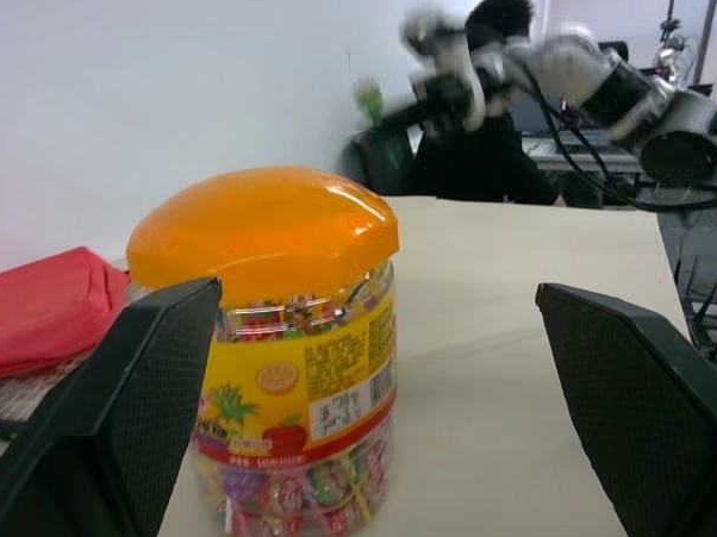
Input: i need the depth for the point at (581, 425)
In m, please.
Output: Around 0.085m.
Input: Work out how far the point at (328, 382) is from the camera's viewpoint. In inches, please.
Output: Around 8.4in.
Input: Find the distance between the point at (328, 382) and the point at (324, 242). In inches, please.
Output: Around 2.6in.
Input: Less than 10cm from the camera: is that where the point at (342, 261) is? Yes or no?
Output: No.
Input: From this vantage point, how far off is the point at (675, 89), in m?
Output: Around 0.392m.
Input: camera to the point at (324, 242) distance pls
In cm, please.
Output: Around 19.2cm.
